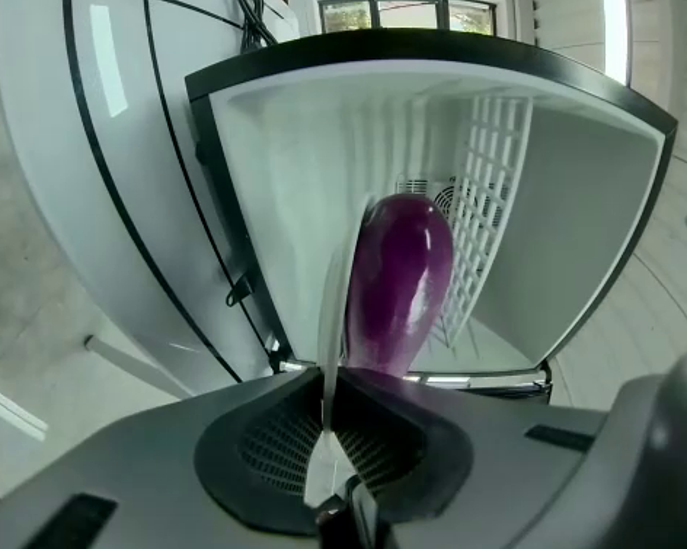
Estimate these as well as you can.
[request] How far is point column 214, row 401 from where the picture was taken?
[reply] Roughly 2.6 in.
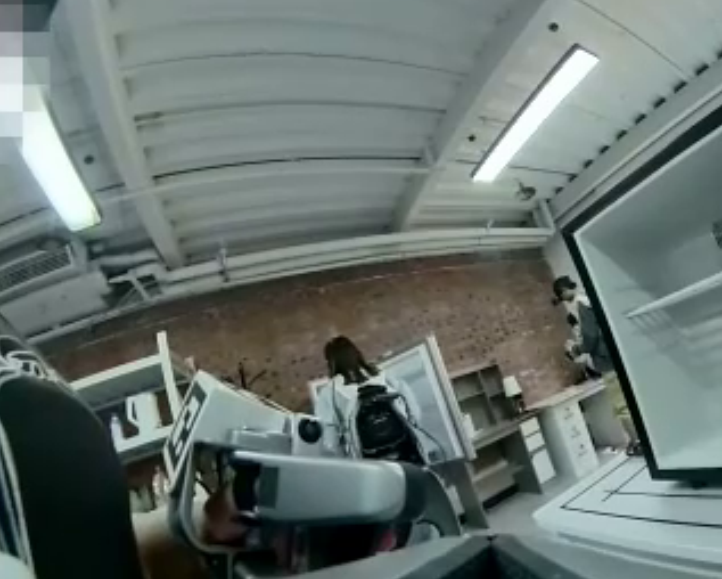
[request] How far is point column 524, row 151 from where the picture was taken?
[reply] Roughly 113.6 in.
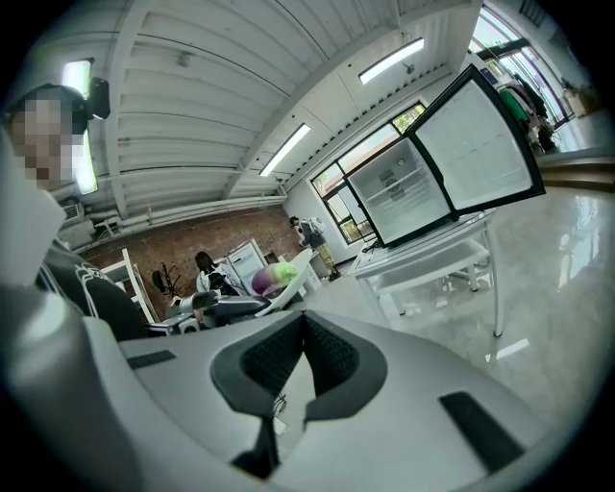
[request] How far is point column 406, row 241 from where the picture was taken?
[reply] Roughly 28.0 in.
